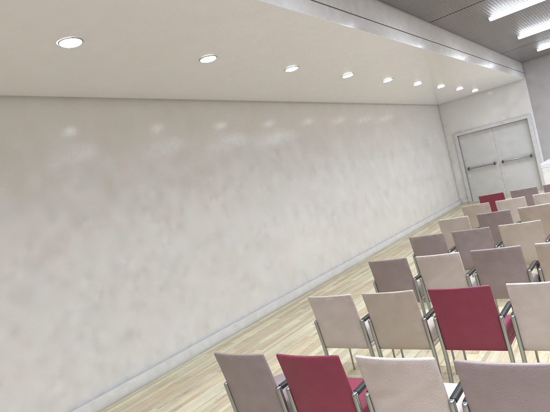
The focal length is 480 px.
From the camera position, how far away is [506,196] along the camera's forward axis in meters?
15.5

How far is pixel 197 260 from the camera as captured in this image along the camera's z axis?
6.71m

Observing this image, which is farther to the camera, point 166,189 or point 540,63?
point 540,63

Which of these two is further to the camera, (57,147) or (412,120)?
(412,120)

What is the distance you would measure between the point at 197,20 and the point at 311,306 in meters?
2.73

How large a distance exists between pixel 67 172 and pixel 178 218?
1.64 metres

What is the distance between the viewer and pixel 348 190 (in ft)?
34.3

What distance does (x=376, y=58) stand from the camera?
726cm

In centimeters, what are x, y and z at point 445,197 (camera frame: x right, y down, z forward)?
(552, -28, 1541)

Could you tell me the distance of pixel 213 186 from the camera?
7.20 meters

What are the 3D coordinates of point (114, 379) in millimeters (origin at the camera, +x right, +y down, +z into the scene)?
(-1833, 1969, 5429)

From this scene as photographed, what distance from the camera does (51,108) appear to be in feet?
17.7

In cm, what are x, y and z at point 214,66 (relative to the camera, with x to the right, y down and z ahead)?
(-72, -167, 568)

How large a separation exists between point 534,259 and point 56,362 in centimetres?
535

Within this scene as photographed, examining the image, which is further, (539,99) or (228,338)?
(539,99)

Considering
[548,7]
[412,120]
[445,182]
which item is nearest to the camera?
[548,7]

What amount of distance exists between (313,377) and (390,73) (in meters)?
7.08

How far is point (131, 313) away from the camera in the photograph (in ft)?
18.9

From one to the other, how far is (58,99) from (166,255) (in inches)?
90.6

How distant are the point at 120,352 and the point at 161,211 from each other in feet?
6.09

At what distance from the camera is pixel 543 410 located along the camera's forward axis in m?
2.09

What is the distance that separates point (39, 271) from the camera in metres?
4.98

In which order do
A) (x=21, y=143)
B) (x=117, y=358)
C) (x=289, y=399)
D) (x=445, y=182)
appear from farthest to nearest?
(x=445, y=182), (x=117, y=358), (x=21, y=143), (x=289, y=399)
